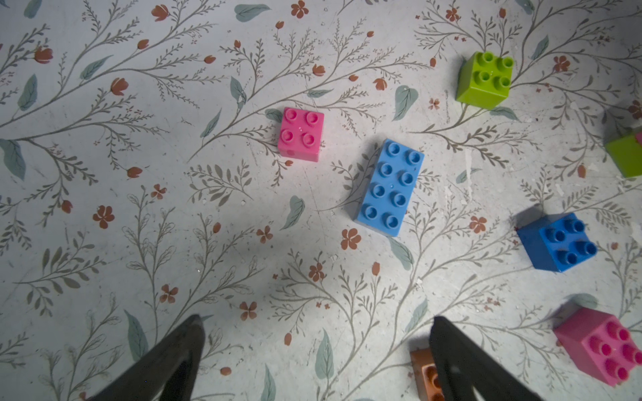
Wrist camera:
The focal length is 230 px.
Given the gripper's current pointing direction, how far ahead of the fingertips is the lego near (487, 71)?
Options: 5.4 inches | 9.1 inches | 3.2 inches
5.4 inches
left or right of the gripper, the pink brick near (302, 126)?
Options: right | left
left
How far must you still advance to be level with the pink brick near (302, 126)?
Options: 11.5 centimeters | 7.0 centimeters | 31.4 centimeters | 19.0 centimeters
11.5 centimeters
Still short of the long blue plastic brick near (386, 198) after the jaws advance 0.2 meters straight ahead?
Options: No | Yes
No
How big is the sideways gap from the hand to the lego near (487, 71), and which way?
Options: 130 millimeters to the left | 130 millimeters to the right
130 millimeters to the right
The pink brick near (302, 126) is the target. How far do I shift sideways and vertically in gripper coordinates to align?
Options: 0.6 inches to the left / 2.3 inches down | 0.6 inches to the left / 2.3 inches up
0.6 inches to the left / 2.3 inches up
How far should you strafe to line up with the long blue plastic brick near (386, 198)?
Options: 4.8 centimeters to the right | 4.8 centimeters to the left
4.8 centimeters to the right
